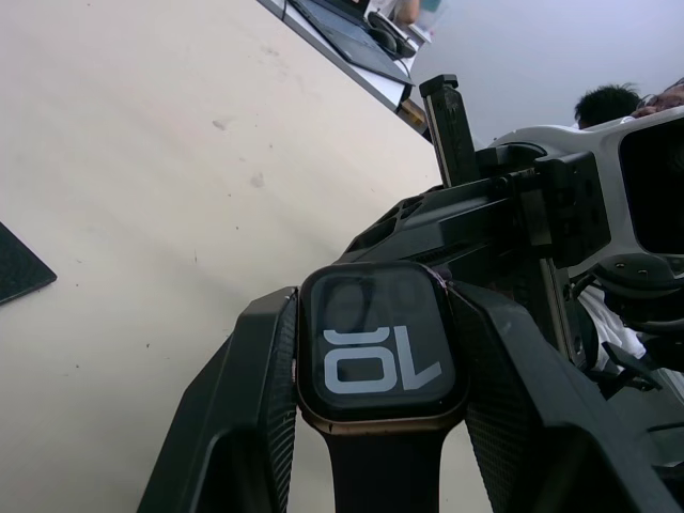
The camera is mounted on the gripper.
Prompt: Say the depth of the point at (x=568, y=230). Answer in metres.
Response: 0.128

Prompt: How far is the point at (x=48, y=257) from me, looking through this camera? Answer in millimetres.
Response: 164

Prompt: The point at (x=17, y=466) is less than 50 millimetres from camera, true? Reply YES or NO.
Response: NO

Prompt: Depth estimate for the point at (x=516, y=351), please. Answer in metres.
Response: 0.066

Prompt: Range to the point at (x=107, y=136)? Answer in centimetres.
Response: 23.0

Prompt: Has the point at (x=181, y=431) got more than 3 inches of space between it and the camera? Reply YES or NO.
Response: NO

